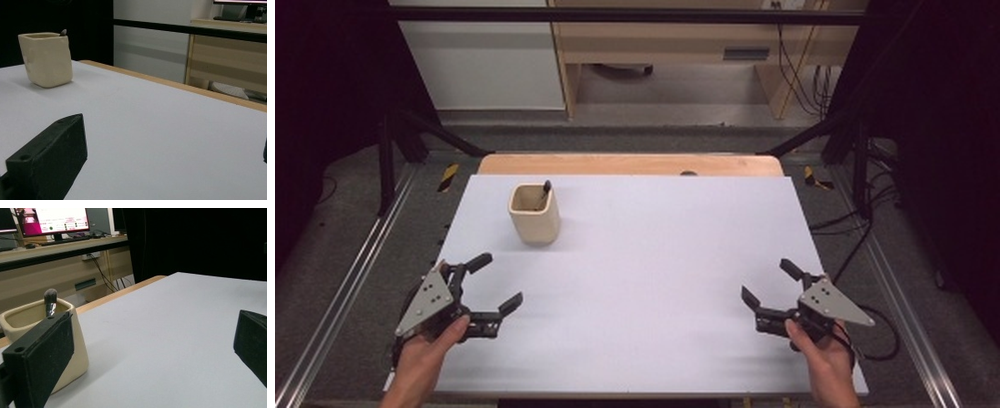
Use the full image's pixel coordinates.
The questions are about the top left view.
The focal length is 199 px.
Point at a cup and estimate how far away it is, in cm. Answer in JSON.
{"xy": [46, 58], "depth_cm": 41.1}
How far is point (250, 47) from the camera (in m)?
1.272
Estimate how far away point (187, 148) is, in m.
0.274
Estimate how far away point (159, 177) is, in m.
0.223
